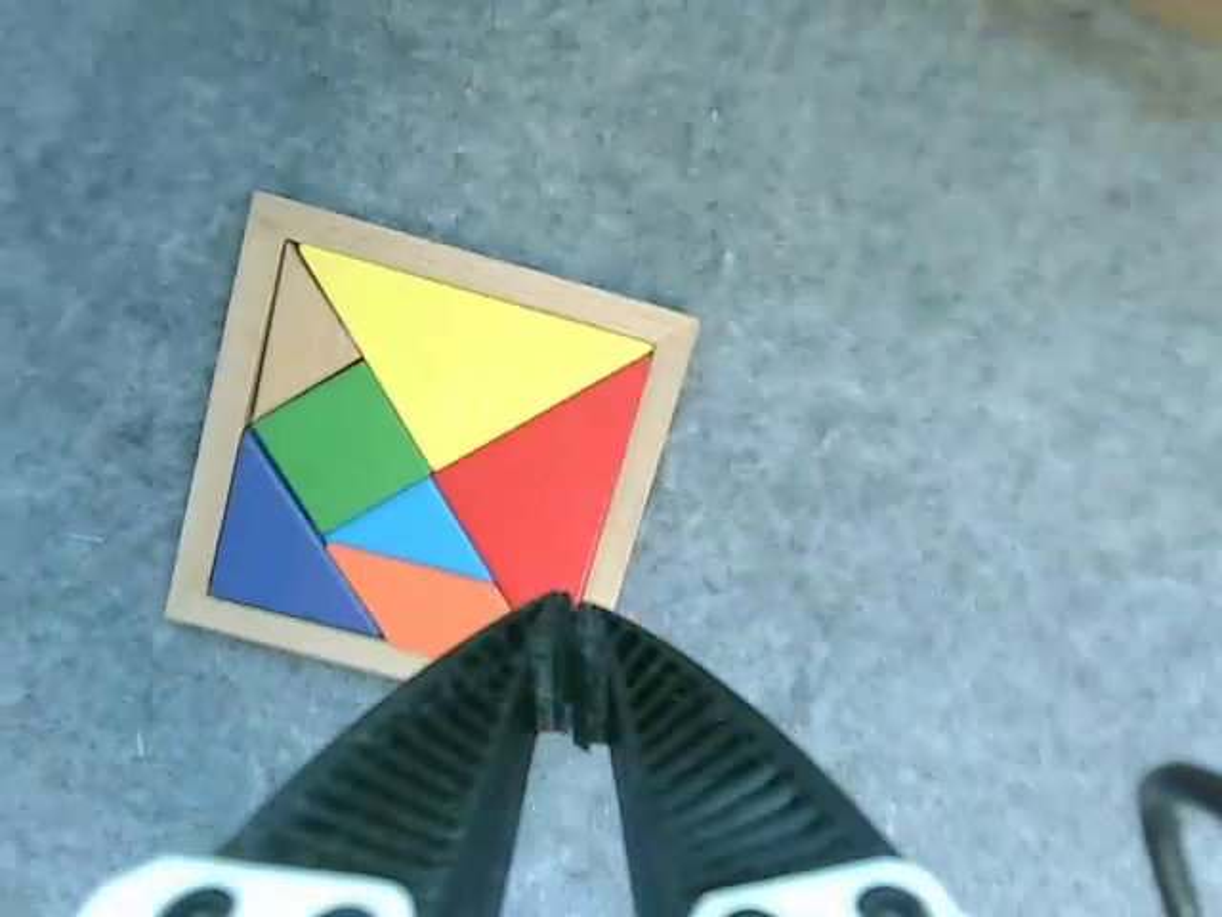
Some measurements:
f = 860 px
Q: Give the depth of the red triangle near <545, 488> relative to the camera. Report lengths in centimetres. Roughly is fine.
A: About 23 centimetres from the camera.
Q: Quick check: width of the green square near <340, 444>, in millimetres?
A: Just about 35 millimetres.
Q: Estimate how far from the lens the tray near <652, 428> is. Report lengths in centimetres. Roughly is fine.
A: That's 23 centimetres.
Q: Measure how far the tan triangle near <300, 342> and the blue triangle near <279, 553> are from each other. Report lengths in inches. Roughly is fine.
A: 2 inches or so.
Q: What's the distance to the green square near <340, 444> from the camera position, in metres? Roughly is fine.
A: I'd say 0.23 metres.
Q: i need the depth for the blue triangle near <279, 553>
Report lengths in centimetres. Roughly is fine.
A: Somewhere near 24 centimetres.
